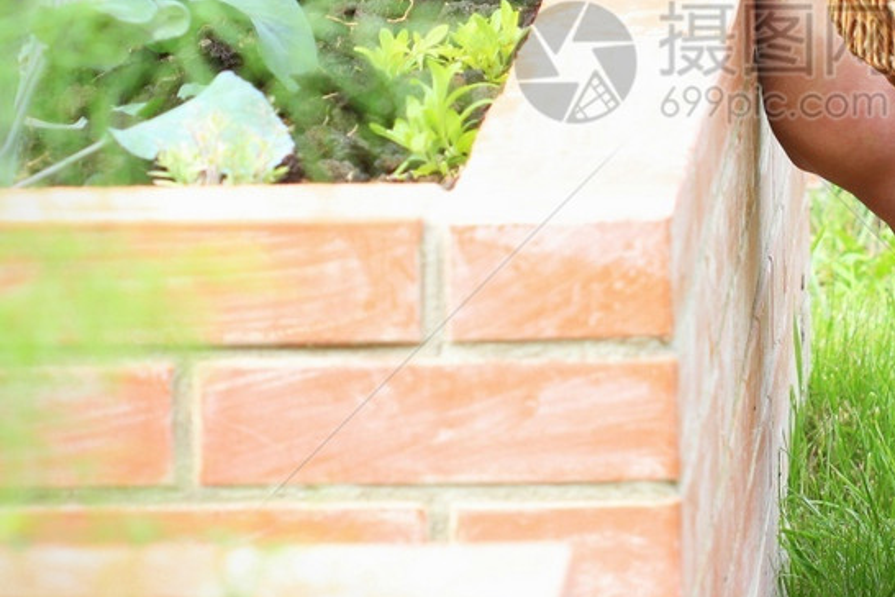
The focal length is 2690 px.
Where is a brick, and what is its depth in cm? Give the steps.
Position in the image: (436, 420)
Opposite edges: (200, 423), (672, 420)
Size in the image = sqrt((672 - 200)**2 + (423 - 420)**2) = 472 px
Real size ~ 24.8 cm
Distance from the camera = focal length * real size / size in the image = 2690 * 24.8 / 472 = 141.3 cm
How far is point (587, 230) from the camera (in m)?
1.397
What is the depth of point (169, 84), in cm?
159.5
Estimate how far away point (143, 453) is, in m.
1.417
